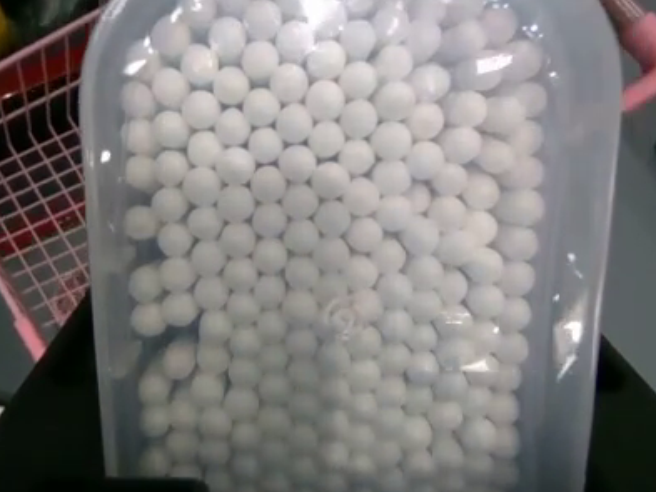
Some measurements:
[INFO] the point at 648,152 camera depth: 166 centimetres
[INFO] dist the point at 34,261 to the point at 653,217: 159 centimetres
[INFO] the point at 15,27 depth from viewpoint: 69 centimetres
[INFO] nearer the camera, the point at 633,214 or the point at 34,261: the point at 34,261
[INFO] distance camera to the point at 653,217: 161 centimetres
